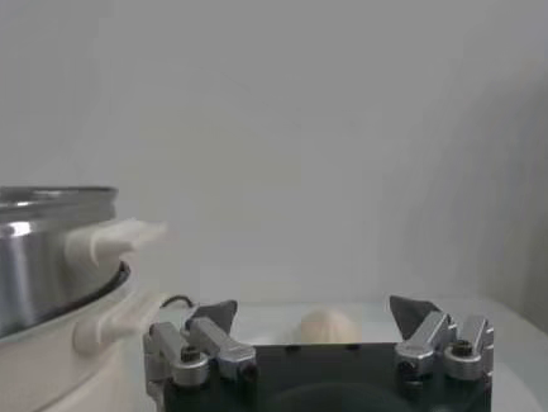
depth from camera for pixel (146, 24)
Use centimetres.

63.3 cm

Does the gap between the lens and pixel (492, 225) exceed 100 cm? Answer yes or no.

no

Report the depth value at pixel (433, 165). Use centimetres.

67.3 cm

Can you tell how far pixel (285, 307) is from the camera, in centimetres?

69.1 cm

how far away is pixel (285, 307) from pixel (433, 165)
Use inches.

13.4 in

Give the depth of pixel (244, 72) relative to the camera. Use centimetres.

65.0 cm

